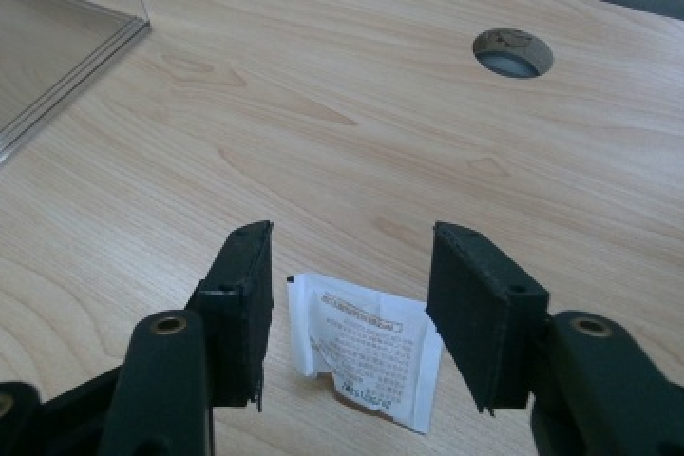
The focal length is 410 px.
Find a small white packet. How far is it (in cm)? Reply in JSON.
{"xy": [365, 337], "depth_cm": 16.3}
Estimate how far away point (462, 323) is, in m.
0.085
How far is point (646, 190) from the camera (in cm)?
20.4
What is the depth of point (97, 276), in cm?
18.3
